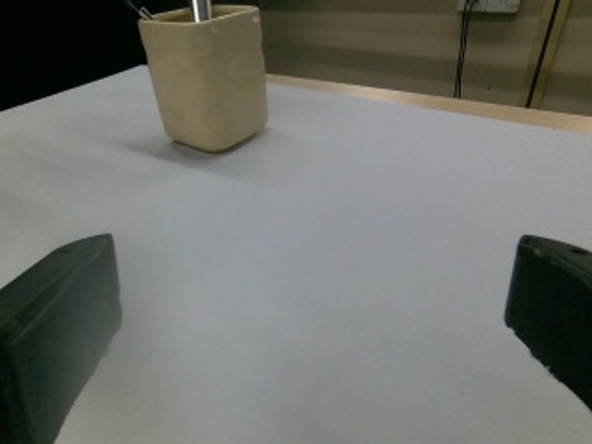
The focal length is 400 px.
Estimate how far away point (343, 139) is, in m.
0.361
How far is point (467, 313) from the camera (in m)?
0.191
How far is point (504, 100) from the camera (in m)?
1.309
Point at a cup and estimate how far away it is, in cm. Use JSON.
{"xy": [206, 60], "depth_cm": 30.9}
